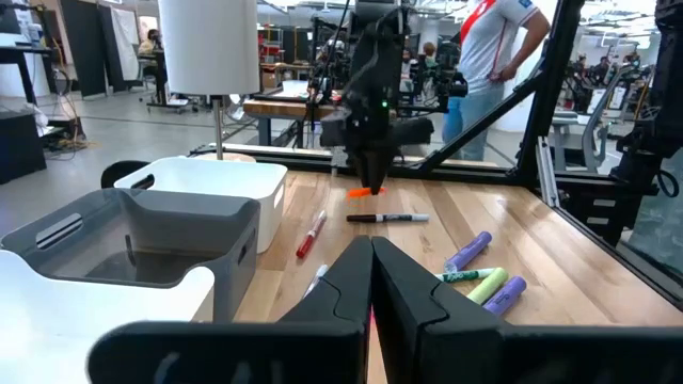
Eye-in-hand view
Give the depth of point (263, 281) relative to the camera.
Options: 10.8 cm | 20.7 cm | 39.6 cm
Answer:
39.6 cm
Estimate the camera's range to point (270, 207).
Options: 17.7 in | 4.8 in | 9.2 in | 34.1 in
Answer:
17.7 in
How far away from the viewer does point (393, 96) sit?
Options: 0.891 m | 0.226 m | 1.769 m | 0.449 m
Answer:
0.449 m
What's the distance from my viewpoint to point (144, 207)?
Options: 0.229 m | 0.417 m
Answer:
0.417 m
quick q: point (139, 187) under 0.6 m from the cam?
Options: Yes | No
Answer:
Yes
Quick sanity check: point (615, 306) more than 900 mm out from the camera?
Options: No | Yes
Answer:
No
